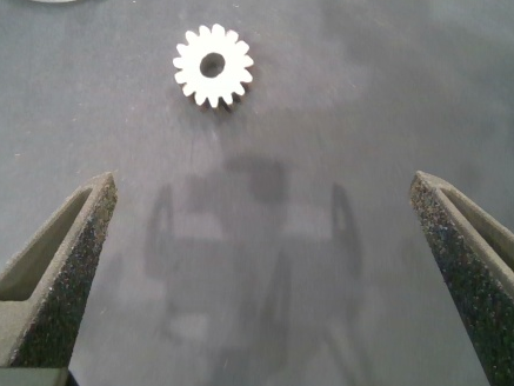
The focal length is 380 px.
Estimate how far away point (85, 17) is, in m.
0.230
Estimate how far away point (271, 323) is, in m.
0.238
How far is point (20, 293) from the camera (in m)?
0.082
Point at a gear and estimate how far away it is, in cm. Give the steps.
Position in the image: (213, 61)
Endpoints: (179, 71), (252, 60)
Size in the image = √((252 - 179)² + (71 - 60)²) = 74 px
Real size ≈ 4.2 cm
Depth = focal length · real size / size in the image = 380 · 4.2 / 74 = 21.6 cm
